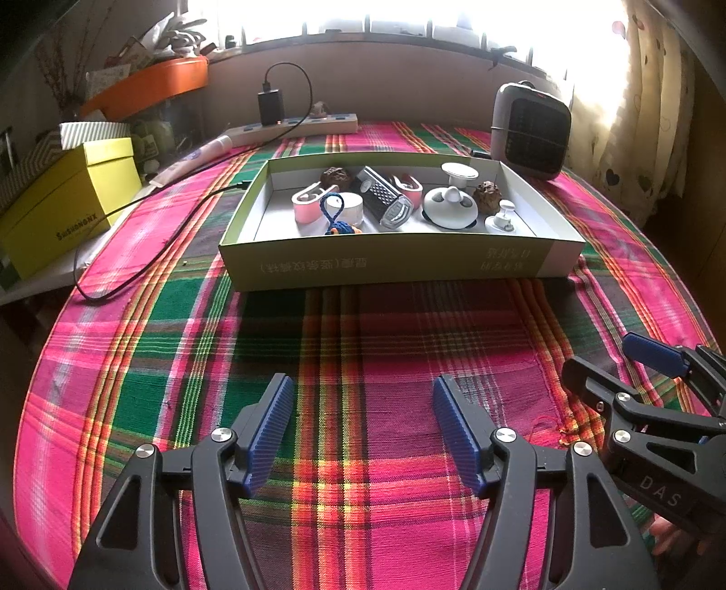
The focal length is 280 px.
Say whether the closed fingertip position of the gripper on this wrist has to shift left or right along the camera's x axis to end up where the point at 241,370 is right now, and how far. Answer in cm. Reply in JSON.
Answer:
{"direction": "left", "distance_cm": 6.1}

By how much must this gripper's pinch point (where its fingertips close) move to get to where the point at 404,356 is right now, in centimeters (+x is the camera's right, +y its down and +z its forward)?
(2.1, -1.1, 0.6)

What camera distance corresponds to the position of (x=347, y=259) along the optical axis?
145mm

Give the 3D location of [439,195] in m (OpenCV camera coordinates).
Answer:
(0.062, -0.091, 0.206)

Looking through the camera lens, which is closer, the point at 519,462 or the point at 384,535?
the point at 519,462

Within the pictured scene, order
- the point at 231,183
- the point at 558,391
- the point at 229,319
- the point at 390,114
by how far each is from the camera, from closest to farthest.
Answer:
the point at 558,391 < the point at 229,319 < the point at 231,183 < the point at 390,114

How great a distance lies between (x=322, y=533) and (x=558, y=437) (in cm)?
11.7

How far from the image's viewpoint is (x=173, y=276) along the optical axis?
0.18m

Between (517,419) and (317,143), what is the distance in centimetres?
42.9

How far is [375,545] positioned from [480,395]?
0.273ft

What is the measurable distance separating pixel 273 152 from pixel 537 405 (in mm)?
430

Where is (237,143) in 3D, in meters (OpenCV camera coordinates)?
(-0.223, -0.292, 0.396)

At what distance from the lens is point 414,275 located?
0.16 metres

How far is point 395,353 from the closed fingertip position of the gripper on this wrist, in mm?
22

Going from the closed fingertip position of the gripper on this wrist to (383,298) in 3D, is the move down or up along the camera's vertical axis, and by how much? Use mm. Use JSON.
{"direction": "up", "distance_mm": 41}

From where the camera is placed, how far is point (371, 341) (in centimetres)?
14.3

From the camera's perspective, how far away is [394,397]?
0.402ft

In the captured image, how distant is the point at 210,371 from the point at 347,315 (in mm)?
81

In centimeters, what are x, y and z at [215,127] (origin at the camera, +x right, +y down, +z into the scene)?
(-34.6, -42.5, 48.7)

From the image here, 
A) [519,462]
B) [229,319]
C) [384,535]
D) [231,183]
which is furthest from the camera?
[231,183]

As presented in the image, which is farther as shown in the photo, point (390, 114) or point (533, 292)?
point (390, 114)

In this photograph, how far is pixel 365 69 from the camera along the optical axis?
0.44 metres

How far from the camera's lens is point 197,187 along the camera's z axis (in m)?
0.28

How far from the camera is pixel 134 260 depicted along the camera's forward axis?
7.58 inches

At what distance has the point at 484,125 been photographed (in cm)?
53.7

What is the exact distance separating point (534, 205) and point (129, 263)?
0.37 metres
